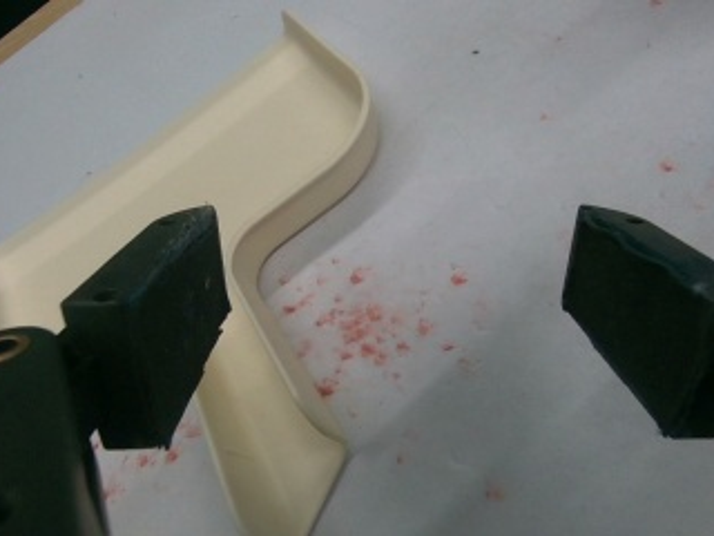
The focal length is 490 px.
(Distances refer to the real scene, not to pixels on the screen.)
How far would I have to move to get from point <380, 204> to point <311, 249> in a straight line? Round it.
0.03 m
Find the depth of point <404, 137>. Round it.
0.18 m
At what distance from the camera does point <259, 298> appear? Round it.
0.16 m
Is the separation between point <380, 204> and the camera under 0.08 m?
nope
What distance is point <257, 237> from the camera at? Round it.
0.16 m
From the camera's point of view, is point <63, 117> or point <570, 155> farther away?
point <63, 117>
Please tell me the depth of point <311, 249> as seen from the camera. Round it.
0.17 m
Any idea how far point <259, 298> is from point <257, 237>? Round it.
0.02 m
